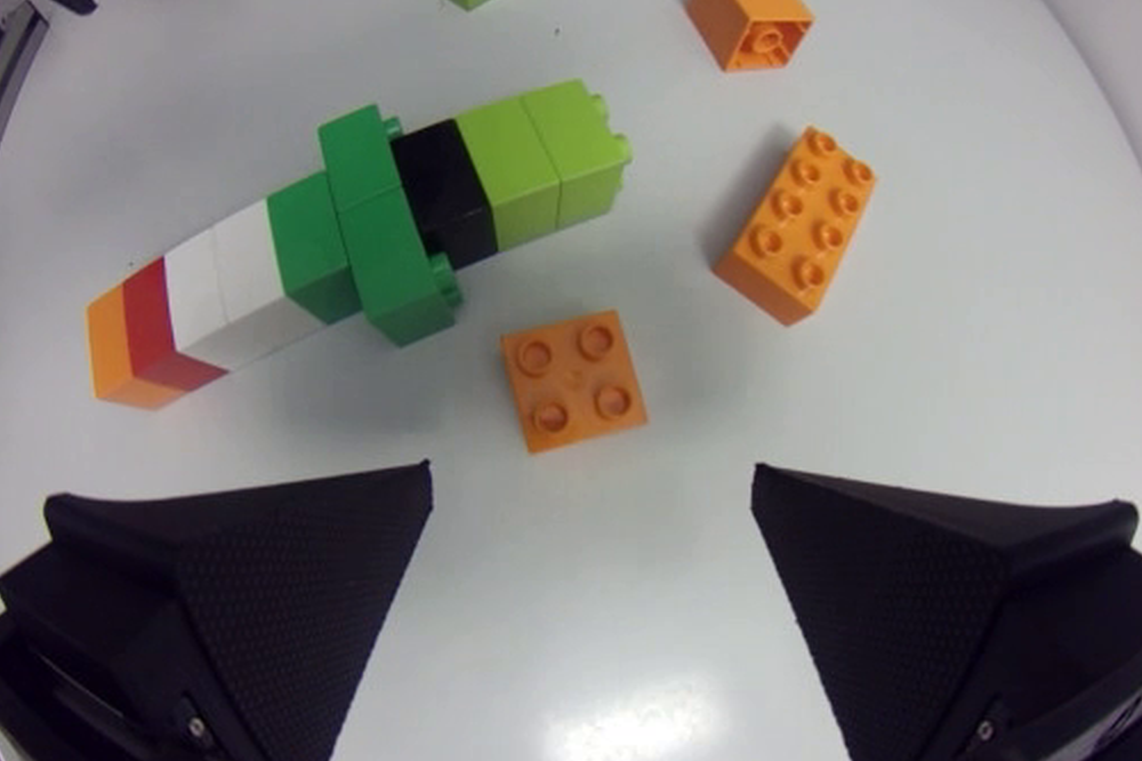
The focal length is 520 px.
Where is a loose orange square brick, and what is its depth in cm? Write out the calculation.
Location: (576, 382)
Edges: (511, 397), (633, 364)
Size in pixels = sqrt((633 - 511)**2 + (397 - 364)**2) = 126 px
Actual size ~ 3.2 cm
Distance from the camera = focal length * actual size / size in pixels = 520 * 3.2 / 126 = 13.2 cm
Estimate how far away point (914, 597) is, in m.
0.055
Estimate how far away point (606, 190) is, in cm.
14.4
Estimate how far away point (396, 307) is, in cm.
11.7
